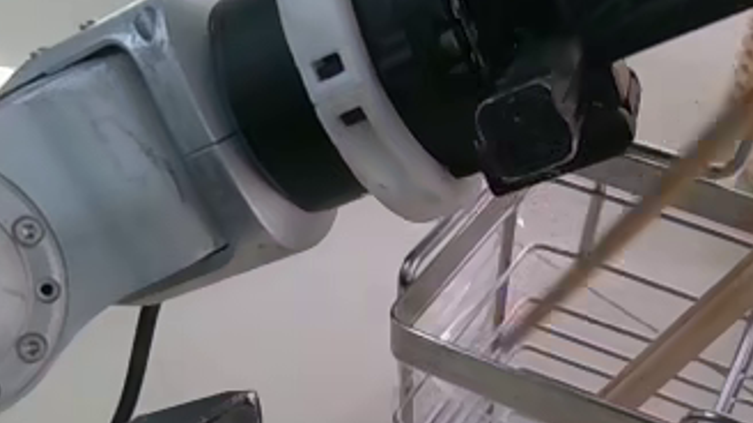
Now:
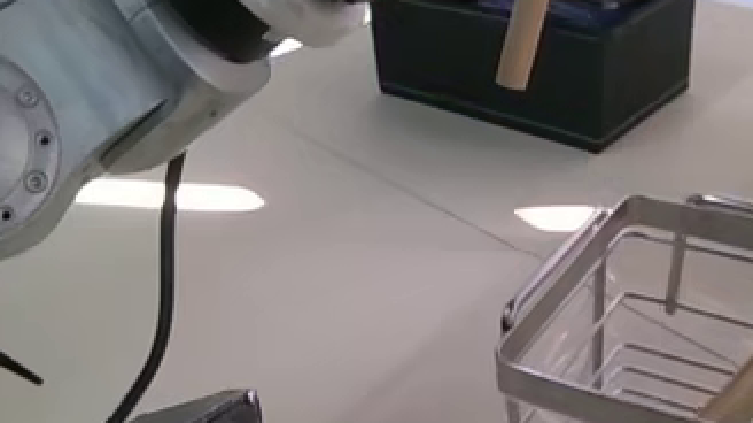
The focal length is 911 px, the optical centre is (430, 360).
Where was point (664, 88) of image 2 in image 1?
hidden
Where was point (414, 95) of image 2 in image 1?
out of view
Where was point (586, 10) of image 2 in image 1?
out of view
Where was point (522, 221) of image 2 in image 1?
hidden
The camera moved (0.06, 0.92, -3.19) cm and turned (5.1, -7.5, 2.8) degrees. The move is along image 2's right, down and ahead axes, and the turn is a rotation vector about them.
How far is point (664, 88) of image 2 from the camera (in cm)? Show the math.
In image 1: hidden, so can't triangulate
Depth ≈ 64.5 cm
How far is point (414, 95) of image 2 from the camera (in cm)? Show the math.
In image 1: out of view, so can't triangulate
Depth ≈ 69.0 cm
